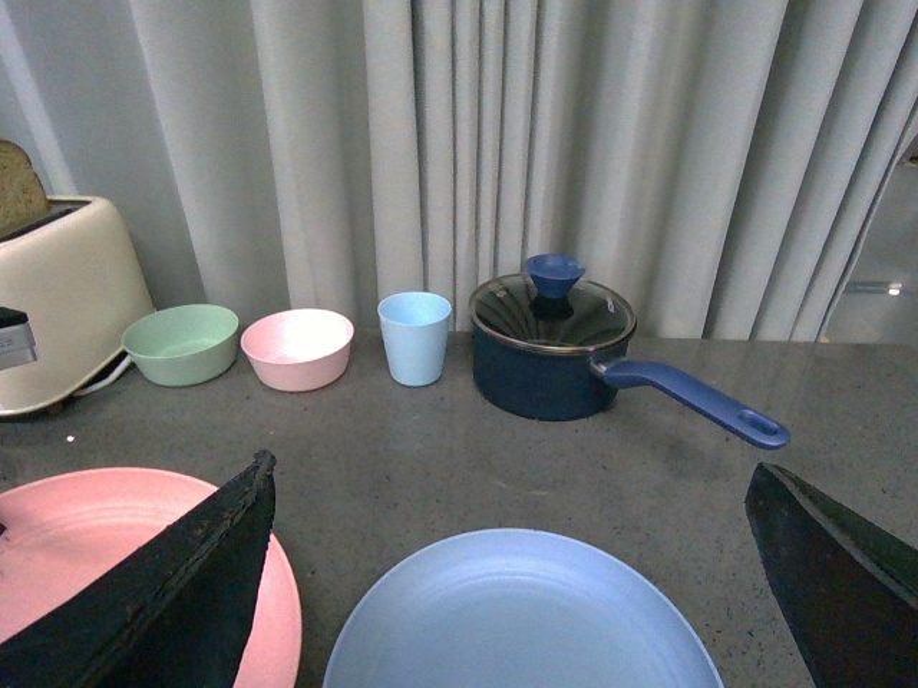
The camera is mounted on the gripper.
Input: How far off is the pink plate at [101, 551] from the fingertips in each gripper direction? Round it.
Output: left by 26 cm, down by 25 cm and forward by 20 cm
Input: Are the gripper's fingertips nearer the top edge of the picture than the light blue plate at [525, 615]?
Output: yes
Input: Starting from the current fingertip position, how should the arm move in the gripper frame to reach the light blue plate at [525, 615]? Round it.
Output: right by 3 cm, down by 26 cm and forward by 16 cm
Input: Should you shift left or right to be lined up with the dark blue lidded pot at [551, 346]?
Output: right
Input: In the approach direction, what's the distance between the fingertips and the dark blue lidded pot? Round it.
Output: approximately 37 cm
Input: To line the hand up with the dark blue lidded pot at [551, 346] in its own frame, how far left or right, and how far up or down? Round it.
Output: right by 7 cm and down by 18 cm
